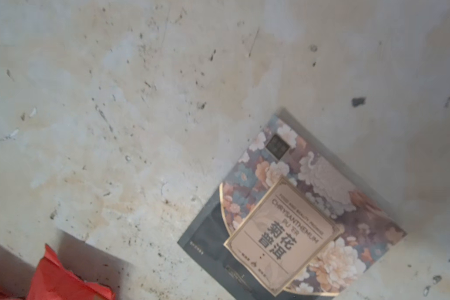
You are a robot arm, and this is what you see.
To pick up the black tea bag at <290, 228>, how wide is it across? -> Best guess: 8.7 centimeters.
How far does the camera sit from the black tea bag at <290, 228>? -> Somewhere near 14.9 centimeters.
